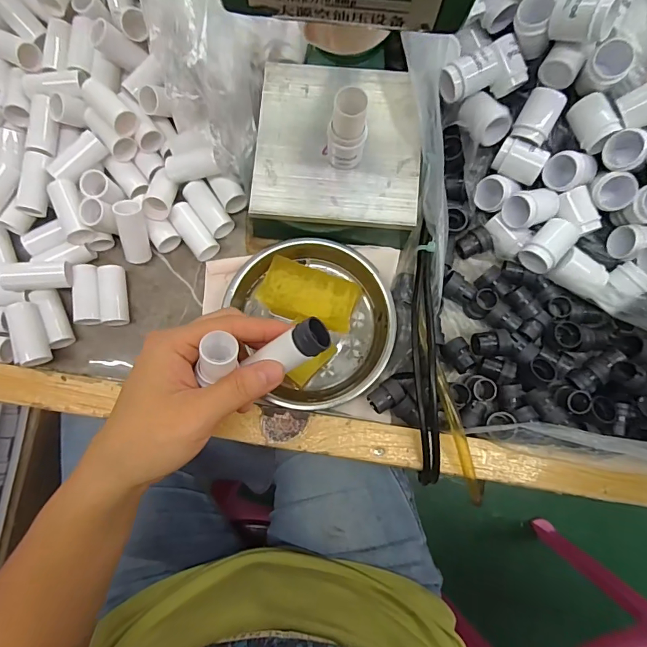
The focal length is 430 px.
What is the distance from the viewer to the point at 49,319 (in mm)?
324

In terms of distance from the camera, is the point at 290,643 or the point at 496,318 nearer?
the point at 290,643

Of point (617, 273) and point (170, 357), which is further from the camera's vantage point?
point (617, 273)

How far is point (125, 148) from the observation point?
0.339 m

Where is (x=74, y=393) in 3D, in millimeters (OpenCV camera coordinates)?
(-188, 53, 311)

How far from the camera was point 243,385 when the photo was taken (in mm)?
232

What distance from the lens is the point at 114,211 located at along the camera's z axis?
1.028 ft

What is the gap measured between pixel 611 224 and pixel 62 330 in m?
0.434

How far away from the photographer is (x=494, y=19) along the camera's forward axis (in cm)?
32.3

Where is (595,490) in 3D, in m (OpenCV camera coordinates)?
(0.193, 0.119, 0.306)

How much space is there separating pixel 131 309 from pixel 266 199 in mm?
143

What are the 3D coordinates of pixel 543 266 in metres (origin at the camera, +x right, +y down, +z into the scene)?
(0.160, -0.041, 0.322)

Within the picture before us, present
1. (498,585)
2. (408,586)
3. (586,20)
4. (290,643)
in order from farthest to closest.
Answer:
(498,585) > (408,586) > (586,20) > (290,643)

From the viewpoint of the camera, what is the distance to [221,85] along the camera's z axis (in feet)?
0.996

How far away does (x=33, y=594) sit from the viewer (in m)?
0.227

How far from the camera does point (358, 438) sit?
0.312m

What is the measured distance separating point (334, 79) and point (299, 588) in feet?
1.368

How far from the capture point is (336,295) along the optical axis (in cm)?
33.7

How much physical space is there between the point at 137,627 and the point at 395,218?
402 mm

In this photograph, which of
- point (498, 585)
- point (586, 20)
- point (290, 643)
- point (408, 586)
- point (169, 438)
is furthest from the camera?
point (498, 585)

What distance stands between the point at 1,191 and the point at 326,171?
10.01 inches

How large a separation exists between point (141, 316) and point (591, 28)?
37.4cm

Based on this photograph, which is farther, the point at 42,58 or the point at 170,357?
the point at 42,58
